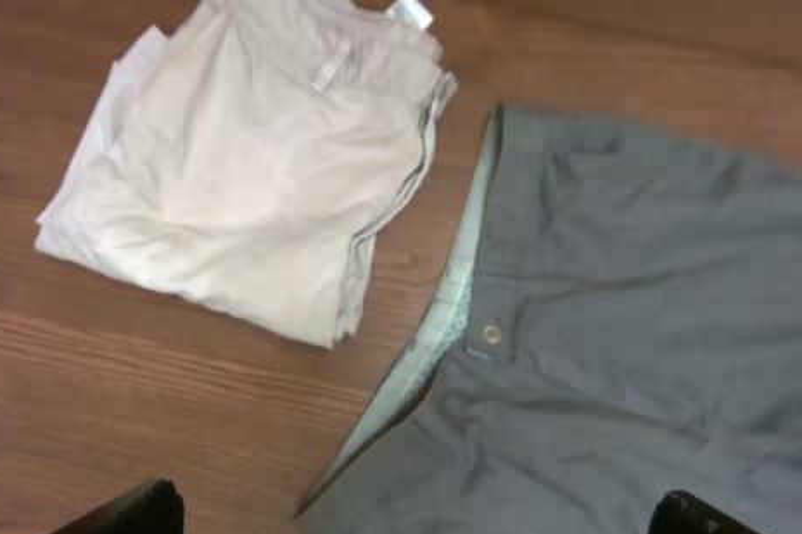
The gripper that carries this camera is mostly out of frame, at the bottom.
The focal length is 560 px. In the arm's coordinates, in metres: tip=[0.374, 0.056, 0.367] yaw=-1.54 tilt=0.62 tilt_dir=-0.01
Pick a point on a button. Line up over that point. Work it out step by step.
Button: pixel (493, 336)
Going straight down, the gripper lands at: (401, 427)
Offset right in the picture: about 0.076 m
Offset up in the picture: about 0.078 m
Picture right, in the arm's axes = (cos(yaw), sin(yaw)) = (cos(-1.54), sin(-1.54)) = (0.031, -1.000)
Picture up, in the arm's axes = (-sin(yaw), cos(yaw)) = (1.000, 0.031)
Move = offset right * picture right + offset up * picture up = 0.076 * (0.031, -1.000) + 0.078 * (1.000, 0.031) = (0.080, -0.074) m
Target = tip + move = (0.374, 0.056) + (0.080, -0.074) = (0.454, -0.018) m
Length of the move = sqrt(0.080^2 + (-0.074)^2) = 0.109 m
Already lined up (within 0.02 m)? 0.109 >= 0.02, so no
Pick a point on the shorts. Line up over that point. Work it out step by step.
Shorts: pixel (254, 152)
Going straight down, the gripper lands at: (401, 427)
Offset right in the picture: about -0.123 m
Offset up in the picture: about 0.218 m
Picture right, in the arm's axes = (cos(yaw), sin(yaw)) = (cos(-1.54), sin(-1.54)) = (0.031, -1.000)
Picture up, in the arm's axes = (-sin(yaw), cos(yaw)) = (1.000, 0.031)
Move = offset right * picture right + offset up * picture up = -0.123 * (0.031, -1.000) + 0.218 * (1.000, 0.031) = (0.214, 0.130) m
Target = tip + move = (0.374, 0.056) + (0.214, 0.130) = (0.588, 0.186) m
Length of the move = sqrt(0.214^2 + 0.130^2) = 0.250 m
Already lined up (within 0.02 m)? 0.250 >= 0.02, so no
